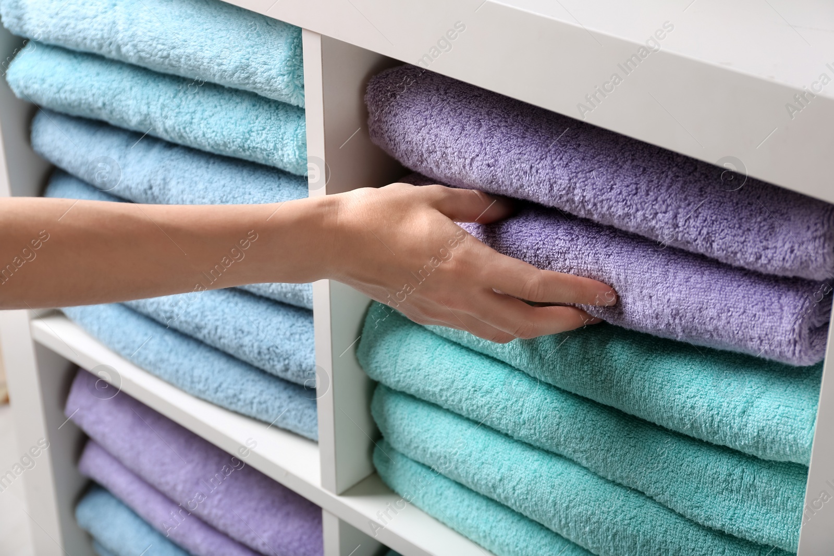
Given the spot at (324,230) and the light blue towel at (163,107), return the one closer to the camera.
the spot at (324,230)
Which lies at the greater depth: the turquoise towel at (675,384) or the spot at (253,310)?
the spot at (253,310)
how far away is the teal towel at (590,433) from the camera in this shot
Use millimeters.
730 millimeters
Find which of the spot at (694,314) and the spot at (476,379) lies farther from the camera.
the spot at (476,379)
